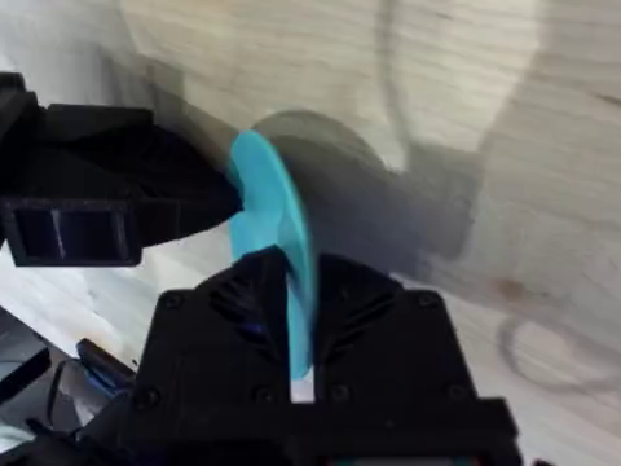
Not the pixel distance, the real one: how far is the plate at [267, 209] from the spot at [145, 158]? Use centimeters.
6.8 cm
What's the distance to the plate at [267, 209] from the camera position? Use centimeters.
21.4 cm
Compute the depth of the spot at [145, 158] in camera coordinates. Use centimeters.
22.9 cm
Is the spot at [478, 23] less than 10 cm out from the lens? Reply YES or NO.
NO
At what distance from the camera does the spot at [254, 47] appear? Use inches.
8.1 in
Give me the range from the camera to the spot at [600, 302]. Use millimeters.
186 mm
